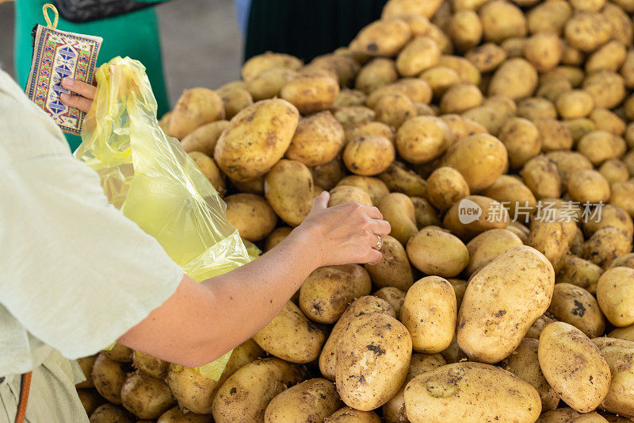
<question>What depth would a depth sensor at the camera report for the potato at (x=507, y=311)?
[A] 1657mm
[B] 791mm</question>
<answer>B</answer>
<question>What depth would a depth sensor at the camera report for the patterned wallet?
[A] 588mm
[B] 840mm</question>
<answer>B</answer>
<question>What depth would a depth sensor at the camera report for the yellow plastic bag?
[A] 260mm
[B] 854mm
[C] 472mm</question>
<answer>B</answer>
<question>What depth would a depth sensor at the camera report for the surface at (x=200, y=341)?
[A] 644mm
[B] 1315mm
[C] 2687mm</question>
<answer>A</answer>
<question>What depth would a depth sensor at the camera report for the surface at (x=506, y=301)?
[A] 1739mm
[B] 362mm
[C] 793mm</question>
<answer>C</answer>
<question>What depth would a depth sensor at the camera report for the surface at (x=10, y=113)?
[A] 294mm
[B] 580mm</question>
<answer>B</answer>
